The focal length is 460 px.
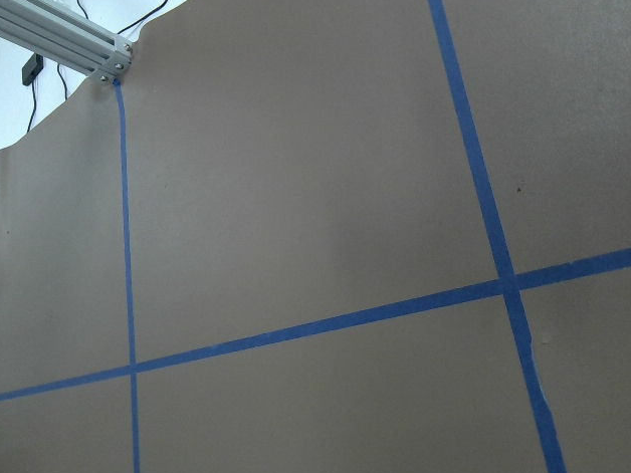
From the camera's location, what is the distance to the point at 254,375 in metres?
0.398

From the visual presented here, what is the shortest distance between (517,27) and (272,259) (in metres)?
0.255

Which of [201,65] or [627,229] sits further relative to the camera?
[201,65]

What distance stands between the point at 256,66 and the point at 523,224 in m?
0.296

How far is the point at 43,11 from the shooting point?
49.8 centimetres

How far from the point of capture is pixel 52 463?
55.9 cm

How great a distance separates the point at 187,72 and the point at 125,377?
34.2 centimetres

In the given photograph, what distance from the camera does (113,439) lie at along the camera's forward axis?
19.62 inches

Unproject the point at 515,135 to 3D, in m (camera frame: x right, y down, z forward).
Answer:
(0.131, -0.066, 0.302)

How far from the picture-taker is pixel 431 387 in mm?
309

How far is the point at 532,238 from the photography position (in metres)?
0.287

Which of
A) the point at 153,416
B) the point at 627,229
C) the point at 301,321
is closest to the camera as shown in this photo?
the point at 627,229

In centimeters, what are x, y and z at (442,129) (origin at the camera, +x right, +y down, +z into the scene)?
(9.1, -7.7, 33.3)

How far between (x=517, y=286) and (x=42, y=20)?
542mm

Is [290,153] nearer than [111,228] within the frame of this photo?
Yes

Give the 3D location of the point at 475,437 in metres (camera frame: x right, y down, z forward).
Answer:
(0.100, 0.125, 0.288)

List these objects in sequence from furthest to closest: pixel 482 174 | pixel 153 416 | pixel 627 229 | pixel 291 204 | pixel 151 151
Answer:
pixel 151 151 > pixel 153 416 > pixel 291 204 > pixel 482 174 > pixel 627 229

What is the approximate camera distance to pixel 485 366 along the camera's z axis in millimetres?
291

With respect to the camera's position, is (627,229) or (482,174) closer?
(627,229)

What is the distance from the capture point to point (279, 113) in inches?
16.82

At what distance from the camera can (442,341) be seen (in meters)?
0.309

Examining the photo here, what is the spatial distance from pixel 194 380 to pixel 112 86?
0.401 m

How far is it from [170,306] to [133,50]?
33.7 cm
